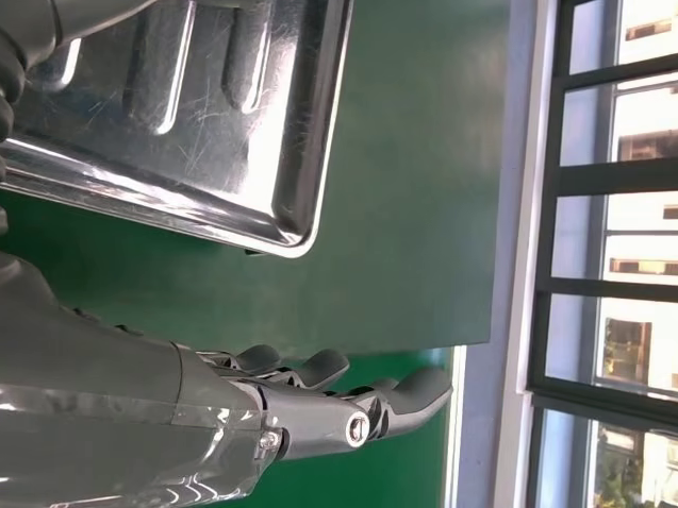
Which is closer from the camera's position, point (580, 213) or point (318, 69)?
point (318, 69)

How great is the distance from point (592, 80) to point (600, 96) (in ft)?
0.396

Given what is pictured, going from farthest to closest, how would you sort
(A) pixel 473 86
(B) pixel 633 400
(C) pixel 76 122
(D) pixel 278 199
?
(B) pixel 633 400
(A) pixel 473 86
(D) pixel 278 199
(C) pixel 76 122

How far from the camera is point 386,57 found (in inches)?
18.17

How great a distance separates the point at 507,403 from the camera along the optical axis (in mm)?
2712

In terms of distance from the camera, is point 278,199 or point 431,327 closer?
point 278,199

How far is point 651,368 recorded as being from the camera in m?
2.585

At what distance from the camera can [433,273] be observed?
1.805ft

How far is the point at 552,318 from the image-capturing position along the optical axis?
9.582 ft

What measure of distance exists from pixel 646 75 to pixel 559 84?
0.455 metres

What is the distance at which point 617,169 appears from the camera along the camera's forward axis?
2.680 meters

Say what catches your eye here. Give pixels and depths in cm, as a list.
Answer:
- tray [222,115]: 23.0 cm

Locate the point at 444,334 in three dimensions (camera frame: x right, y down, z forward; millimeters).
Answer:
(131, 101, 580)

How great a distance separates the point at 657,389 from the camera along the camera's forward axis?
2553mm

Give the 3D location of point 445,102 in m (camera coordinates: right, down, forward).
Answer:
(0.125, -0.179, 0.548)

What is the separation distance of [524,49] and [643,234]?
50.80 inches

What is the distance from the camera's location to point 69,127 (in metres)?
0.177

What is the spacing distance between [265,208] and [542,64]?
3.045 metres
